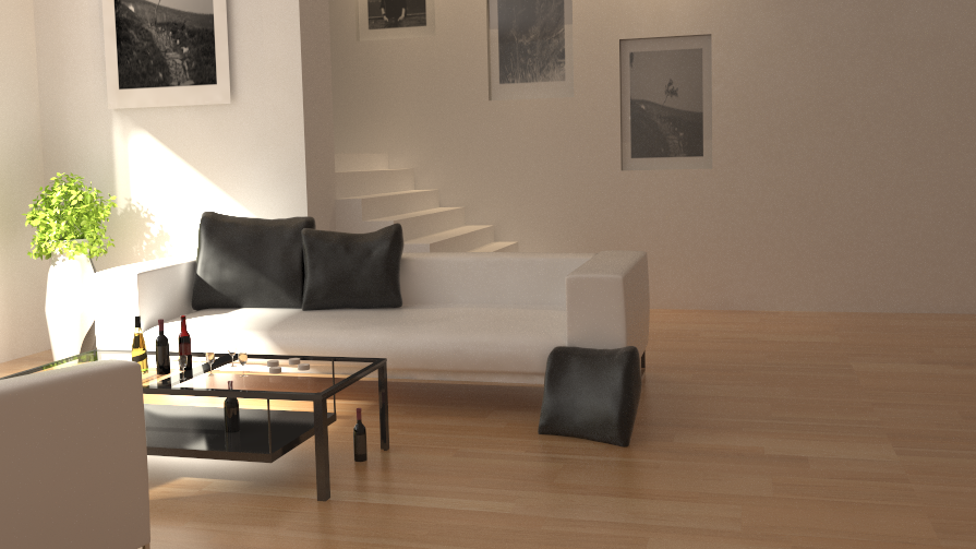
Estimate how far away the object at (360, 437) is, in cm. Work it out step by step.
Edges: (359, 407), (360, 461)
True size ~ 24.0 cm
Size in the image = sqrt((360 - 359)**2 + (461 - 407)**2) = 54 px
Focal length ~ 970 px
Depth = focal length * true size / size in the image = 970 * 24.0 / 54 = 431.1 cm
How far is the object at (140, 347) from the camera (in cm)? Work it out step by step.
Edges: (137, 315), (141, 373)
True size ~ 25.4 cm
Size in the image = sqrt((141 - 137)**2 + (373 - 315)**2) = 58 px
Depth = focal length * true size / size in the image = 970 * 25.4 / 58 = 424.8 cm
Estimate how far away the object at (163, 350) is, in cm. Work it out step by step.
Edges: (161, 319), (163, 375)
True size ~ 24.6 cm
Size in the image = sqrt((163 - 161)**2 + (375 - 319)**2) = 56 px
Depth = focal length * true size / size in the image = 970 * 24.6 / 56 = 426.1 cm
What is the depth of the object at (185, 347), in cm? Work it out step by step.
Edges: (183, 315), (186, 371)
True size ~ 24.9 cm
Size in the image = sqrt((186 - 183)**2 + (371 - 315)**2) = 56 px
Depth = focal length * true size / size in the image = 970 * 24.9 / 56 = 431.3 cm
